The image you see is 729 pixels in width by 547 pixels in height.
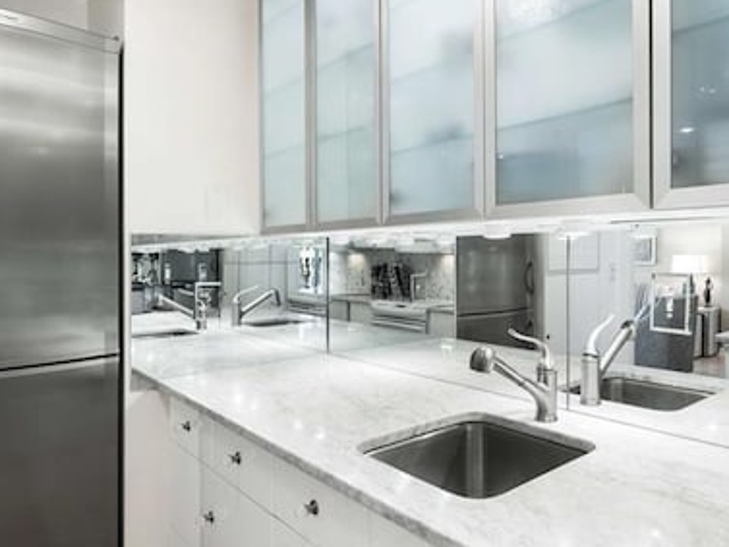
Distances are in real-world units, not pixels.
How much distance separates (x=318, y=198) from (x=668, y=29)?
1.35 m

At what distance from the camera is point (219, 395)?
1.83 metres

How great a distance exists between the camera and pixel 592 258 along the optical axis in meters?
1.54

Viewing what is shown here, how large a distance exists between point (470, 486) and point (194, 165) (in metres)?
1.65

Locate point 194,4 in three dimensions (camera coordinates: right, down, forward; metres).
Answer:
(-0.67, -1.09, 2.35)

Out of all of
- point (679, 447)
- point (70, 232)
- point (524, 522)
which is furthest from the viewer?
point (70, 232)

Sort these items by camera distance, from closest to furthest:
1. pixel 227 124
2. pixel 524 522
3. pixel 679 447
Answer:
pixel 524 522
pixel 679 447
pixel 227 124

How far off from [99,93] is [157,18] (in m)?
0.41

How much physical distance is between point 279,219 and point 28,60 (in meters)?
0.95

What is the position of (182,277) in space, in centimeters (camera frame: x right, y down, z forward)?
(-72, 1, 243)

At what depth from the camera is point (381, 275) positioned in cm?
224

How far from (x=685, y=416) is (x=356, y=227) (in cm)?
112

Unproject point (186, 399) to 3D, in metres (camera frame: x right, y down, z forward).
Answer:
(-0.53, 0.38, 1.86)

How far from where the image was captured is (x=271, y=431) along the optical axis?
142cm

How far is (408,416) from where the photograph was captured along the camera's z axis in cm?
147

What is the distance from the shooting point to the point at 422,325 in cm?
218

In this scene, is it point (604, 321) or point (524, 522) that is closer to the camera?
point (524, 522)

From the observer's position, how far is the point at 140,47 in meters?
2.22

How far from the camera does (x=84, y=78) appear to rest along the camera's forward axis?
6.80 ft

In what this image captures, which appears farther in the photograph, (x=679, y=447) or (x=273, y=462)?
(x=273, y=462)

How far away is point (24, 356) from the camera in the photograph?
6.51ft

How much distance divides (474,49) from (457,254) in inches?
30.1
